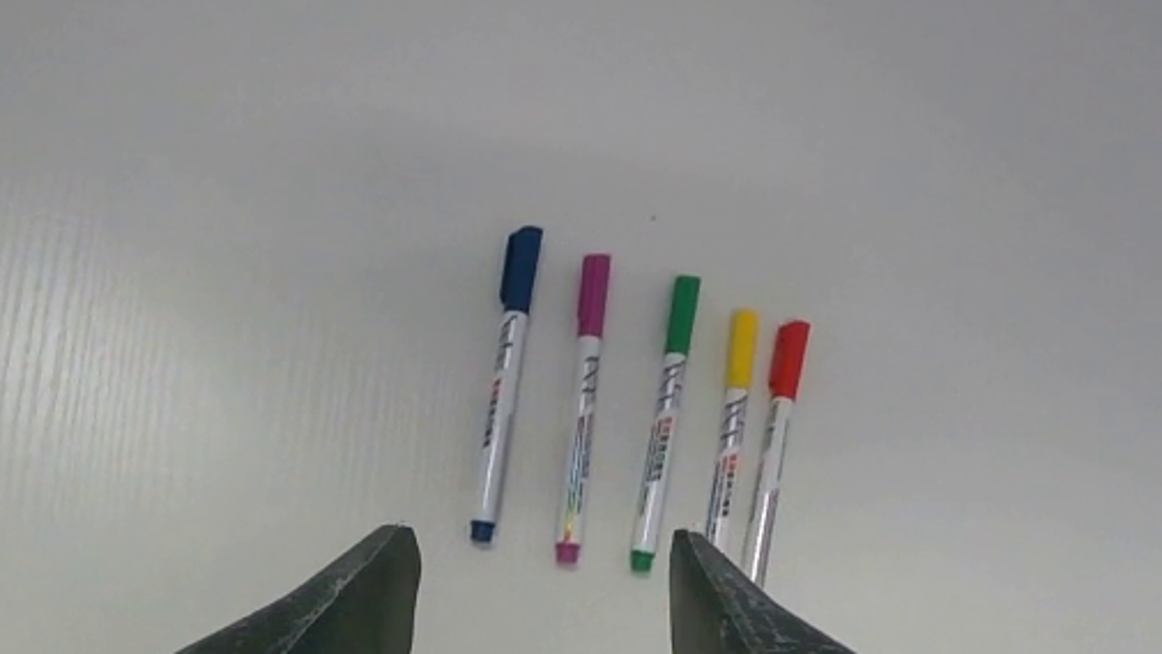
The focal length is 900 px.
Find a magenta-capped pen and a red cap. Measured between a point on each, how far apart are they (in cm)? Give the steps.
Magenta-capped pen: pixel (594, 265), depth ≈ 40.8 cm
Red cap: pixel (790, 353), depth ≈ 43.5 cm
Offset in the image plane ≈ 10.2 cm
Depth offset = 43.5 - 40.8 = 2.7 cm
Distance = √(offset in the image plane² + depth offset²) = √(10.2² + 2.7²) = 10.6 cm
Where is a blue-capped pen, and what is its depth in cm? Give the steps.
Pixel: (523, 249)
Edges: (477, 541), (526, 229)
Size in the image = √((526 - 477)² + (541 - 229)²) = 316 px
True size ≈ 14.0 cm
Depth = focal length · true size / size in the image = 900 · 14.0 / 316 = 39.9 cm
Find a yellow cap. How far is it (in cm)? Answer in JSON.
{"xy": [744, 323], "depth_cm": 42.9}
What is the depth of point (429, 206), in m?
0.40
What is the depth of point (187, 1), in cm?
38.1
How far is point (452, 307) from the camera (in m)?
0.39
